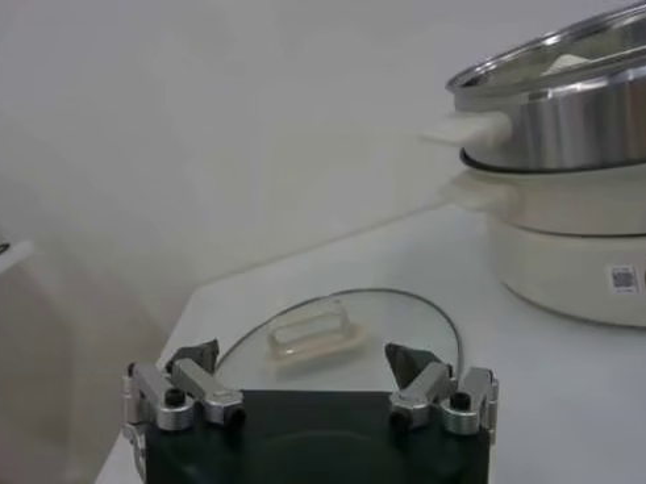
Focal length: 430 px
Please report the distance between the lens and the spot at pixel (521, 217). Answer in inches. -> 15.5 in.
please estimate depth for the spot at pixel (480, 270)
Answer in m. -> 0.534 m.
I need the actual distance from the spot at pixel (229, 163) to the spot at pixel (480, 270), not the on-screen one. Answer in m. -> 0.423 m.
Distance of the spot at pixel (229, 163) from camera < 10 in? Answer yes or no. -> No.
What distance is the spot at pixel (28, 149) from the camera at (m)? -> 0.698 m.
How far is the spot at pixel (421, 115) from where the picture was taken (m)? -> 0.692 m.
